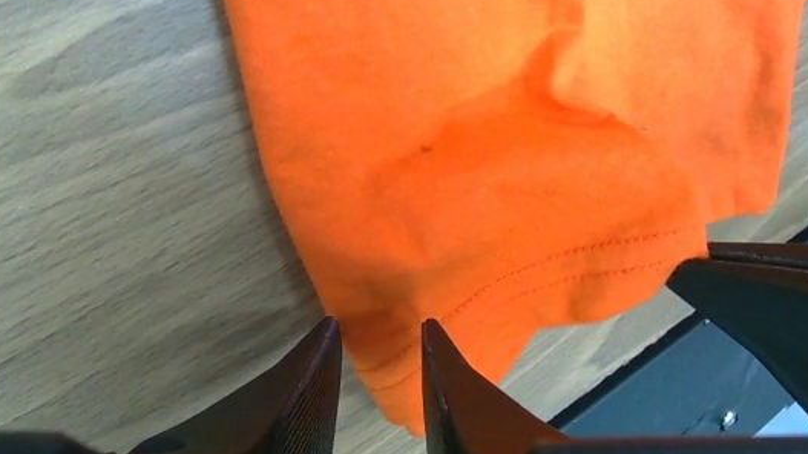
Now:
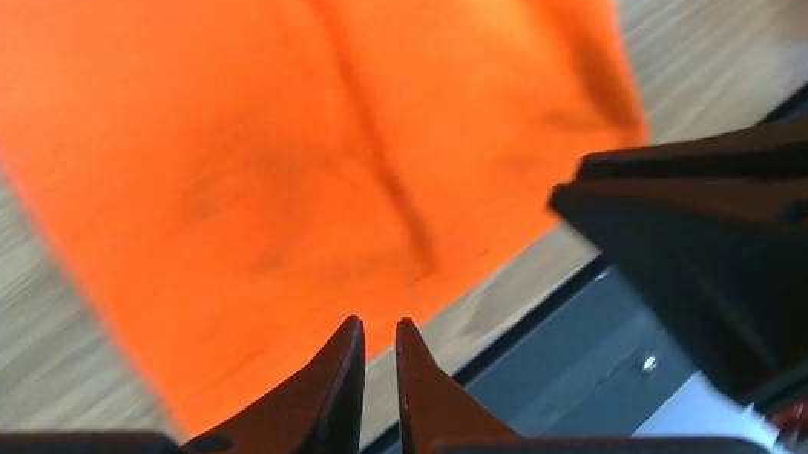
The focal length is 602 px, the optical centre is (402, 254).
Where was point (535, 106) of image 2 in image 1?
[711, 133]
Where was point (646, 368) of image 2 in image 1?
[725, 423]
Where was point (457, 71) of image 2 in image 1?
[659, 81]
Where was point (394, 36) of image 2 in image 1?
[619, 31]
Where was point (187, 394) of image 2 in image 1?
hidden
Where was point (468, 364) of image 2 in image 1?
[583, 397]
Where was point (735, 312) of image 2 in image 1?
moved
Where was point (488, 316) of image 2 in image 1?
[613, 348]
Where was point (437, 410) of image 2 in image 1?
on the gripper
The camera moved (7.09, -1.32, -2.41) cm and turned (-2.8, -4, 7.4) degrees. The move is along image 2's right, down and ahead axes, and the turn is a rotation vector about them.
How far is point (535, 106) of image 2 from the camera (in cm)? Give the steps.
Match in image 1: (711, 133)
Lens distortion: small
Corrected for the turn = (711, 133) rotated by (2.8, 4, -7.4) degrees = (749, 53)
Parallax in x = 749 − 535 = 214 px
Pixels from centre = 749 − 402 = 347 px
Depth = (focal length × move right − pixels from centre × move ahead) / parallax = (602 × 7.09 − 347 × (-2.41)) / 214 = (4268.18 − (-836.27)) / 214 = 5104.45 / 214 = 23.9 cm
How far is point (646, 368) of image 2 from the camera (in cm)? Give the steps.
Match in image 1: (725, 423)
Lens distortion: small
Corrected for the turn = (725, 423) rotated by (2.8, 4, -7.4) degrees = (795, 351)
Parallax in x = 795 − 646 = 149 px
Pixels from centre = 795 − 402 = 393 px
Depth = (focal length × move right − pixels from centre × move ahead) / parallax = (602 × 7.09 − 393 × (-2.41)) / 149 = (4268.18 − (-947.13)) / 149 = 5215.31 / 149 = 35.0 cm
